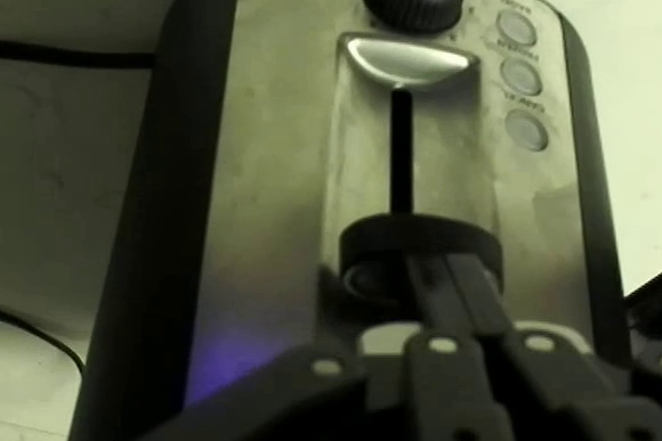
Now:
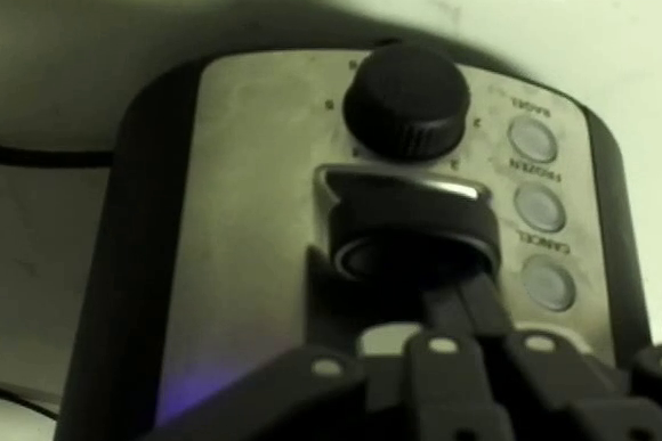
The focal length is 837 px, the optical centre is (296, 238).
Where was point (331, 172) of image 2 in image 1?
[352, 38]
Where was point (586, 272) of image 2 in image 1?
[557, 127]
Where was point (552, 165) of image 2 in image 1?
[532, 48]
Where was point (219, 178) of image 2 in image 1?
[262, 47]
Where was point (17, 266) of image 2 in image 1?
[46, 176]
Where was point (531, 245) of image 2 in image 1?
[513, 102]
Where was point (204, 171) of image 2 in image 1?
[249, 42]
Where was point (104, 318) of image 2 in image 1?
[162, 157]
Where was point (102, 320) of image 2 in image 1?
[160, 160]
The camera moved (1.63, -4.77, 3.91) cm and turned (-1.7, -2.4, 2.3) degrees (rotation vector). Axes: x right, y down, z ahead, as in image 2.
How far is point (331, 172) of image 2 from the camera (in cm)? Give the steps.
In image 1: (352, 38)
Lens distortion: small
With the camera's turn undone = (352, 38) rotated by (1.7, 2.4, -2.3) degrees = (379, 8)
Parallax in y = 8 - 172 = -164 px
Pixels from centre = 8 - 238 = -230 px
Depth = (focal length · move down - pixels from centre · move ahead) / parallax = (837 · (-4.77) - (-230) · 3.91) / (-164) = (-3992.49 - (-899.3)) / (-164) = -3093.19 / (-164) = 18.9 cm
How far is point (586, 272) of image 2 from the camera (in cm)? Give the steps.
In image 1: (557, 127)
Lens distortion: small
With the camera's turn undone = (557, 127) rotated by (1.7, 2.4, -2.3) degrees = (592, 89)
Parallax in y = 89 - 272 = -183 px
Pixels from centre = 89 - 238 = -149 px
Depth = (focal length · move down - pixels from centre · move ahead) / parallax = (837 · (-4.77) - (-149) · 3.91) / (-183) = (-3992.49 - (-582.59)) / (-183) = -3409.9 / (-183) = 18.6 cm
